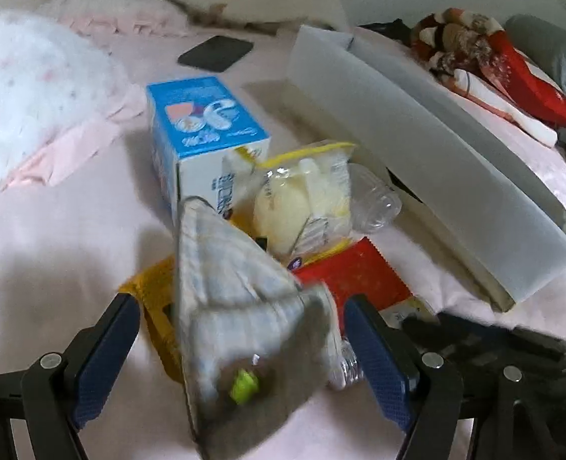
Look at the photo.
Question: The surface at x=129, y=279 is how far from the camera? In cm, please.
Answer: 19

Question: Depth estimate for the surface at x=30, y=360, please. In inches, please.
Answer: 5

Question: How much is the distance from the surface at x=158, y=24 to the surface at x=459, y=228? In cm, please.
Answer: 62

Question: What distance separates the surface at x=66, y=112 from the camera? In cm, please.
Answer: 23

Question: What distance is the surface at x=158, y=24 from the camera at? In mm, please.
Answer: 485

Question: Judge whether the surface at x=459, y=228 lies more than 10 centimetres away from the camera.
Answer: Yes.

